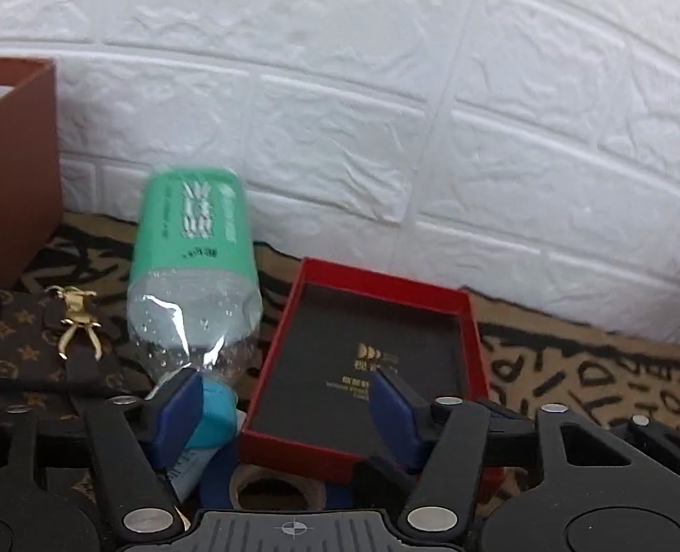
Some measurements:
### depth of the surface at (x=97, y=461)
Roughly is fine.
It's 7 cm away.

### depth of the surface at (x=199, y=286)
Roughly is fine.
It's 18 cm away.

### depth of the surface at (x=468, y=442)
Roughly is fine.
It's 8 cm away.

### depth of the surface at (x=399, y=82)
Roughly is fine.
It's 25 cm away.

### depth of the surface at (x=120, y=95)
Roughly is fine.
It's 25 cm away.

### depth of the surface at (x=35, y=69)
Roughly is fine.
It's 21 cm away.

